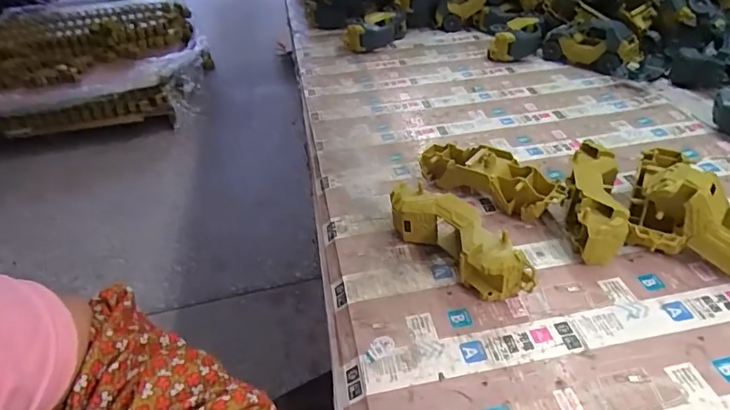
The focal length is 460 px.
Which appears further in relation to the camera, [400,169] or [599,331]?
[400,169]

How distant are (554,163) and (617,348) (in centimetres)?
29.7

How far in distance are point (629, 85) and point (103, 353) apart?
0.844m

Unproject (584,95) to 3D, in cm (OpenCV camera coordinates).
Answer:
(37.2, -18.6, 75.9)

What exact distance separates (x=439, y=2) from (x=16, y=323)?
105.2 cm

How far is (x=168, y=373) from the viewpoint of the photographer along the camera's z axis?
30.4 centimetres

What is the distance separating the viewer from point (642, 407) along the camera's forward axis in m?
0.343

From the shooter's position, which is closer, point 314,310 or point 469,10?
point 469,10

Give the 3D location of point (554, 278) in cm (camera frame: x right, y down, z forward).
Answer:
(18.8, 7.2, 45.2)

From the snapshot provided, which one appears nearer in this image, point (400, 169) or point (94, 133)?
point (400, 169)

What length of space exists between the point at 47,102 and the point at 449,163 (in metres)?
2.467

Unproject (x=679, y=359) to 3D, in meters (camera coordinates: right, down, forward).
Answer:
(0.257, 0.126, 0.371)

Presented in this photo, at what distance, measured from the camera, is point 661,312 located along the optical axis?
0.408 m

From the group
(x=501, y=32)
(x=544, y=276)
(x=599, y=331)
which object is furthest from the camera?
(x=501, y=32)

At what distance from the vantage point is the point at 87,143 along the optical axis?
7.719 feet

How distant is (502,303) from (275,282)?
114.4cm

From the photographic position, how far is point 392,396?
372 mm

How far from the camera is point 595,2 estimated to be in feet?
2.857

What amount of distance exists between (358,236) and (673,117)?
0.529m

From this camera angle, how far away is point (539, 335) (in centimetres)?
40.2

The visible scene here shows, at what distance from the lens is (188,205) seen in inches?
81.07

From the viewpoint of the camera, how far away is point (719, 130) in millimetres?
633

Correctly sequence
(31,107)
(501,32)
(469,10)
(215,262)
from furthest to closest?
(31,107), (215,262), (469,10), (501,32)
